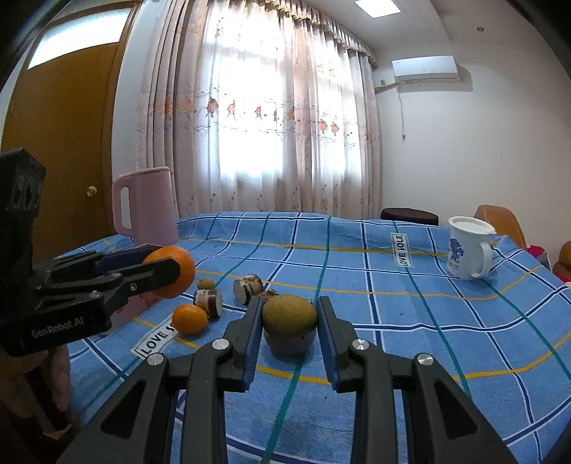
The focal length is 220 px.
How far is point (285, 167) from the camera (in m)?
1.514
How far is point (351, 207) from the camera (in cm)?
214.9
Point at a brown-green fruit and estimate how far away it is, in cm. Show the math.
Position in the image: (288, 314)
Endpoints: (289, 294), (289, 337)
Apparent size = 337 - 294 = 43 px
True size ≈ 2.2 cm
Depth = focal length · true size / apparent size = 220 · 2.2 / 43 = 11.3 cm
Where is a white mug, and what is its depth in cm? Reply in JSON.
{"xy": [470, 234], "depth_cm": 27.1}
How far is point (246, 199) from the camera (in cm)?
141.3
